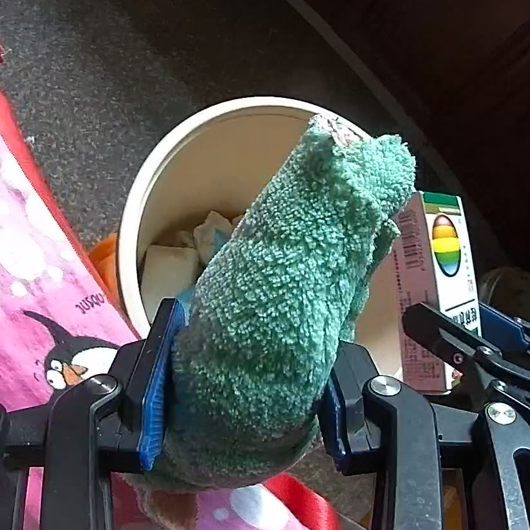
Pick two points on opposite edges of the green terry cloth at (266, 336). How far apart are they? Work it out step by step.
Actual span ≈ 3.6 cm
Edges: (189, 305), (333, 363)
Span in pixels = √((333 - 189)² + (363 - 305)²) = 155 px
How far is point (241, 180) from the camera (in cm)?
42.2
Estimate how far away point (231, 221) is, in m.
0.498
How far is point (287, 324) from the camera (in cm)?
8.1
